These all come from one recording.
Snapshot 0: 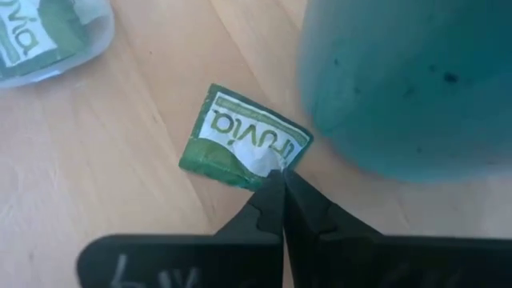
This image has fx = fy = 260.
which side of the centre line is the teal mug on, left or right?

right

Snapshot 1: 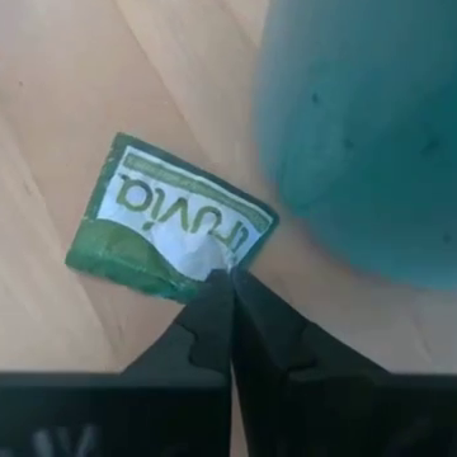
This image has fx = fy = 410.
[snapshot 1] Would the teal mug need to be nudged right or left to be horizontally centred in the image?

left

